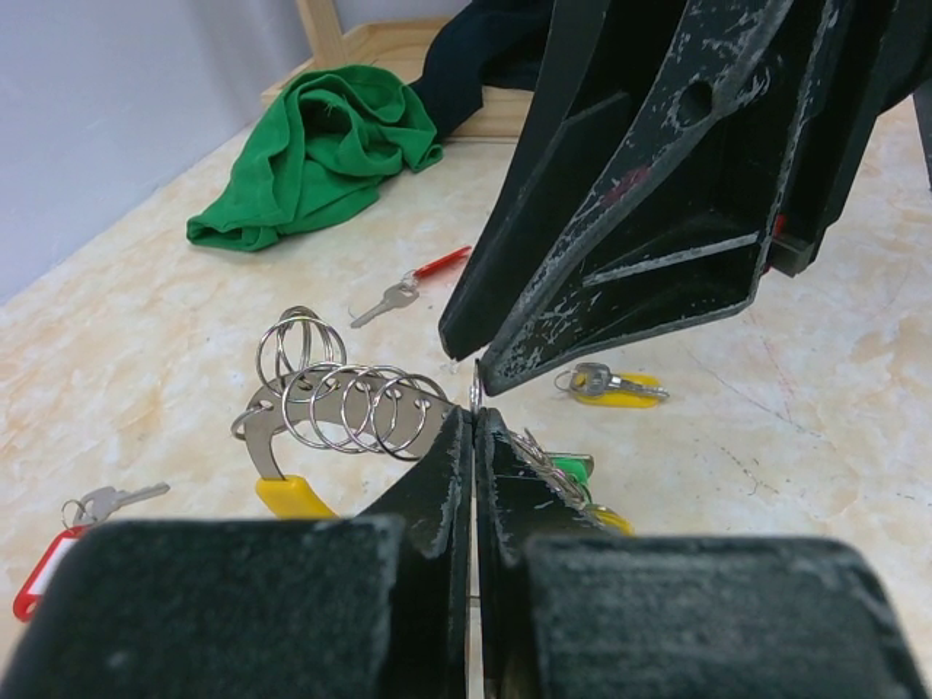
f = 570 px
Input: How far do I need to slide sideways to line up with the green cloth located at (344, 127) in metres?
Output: 0.113 meters to the left.
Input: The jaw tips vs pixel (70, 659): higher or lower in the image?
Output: Higher.
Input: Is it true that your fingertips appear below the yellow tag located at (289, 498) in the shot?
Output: No.
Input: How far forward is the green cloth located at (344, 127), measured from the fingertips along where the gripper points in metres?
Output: 0.368 meters.
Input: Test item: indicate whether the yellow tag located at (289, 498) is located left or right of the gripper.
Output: Left.
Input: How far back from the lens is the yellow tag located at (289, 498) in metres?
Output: 0.181 meters.
